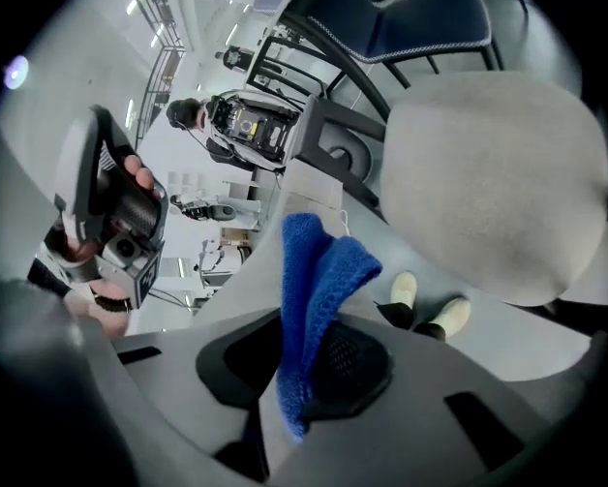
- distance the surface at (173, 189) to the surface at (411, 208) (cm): 380.0
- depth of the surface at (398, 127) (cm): 20.7
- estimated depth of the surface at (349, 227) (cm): 90.2
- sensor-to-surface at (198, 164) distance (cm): 241.7
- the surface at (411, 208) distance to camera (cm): 22.1
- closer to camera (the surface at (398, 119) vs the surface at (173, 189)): surface at (398, 119)
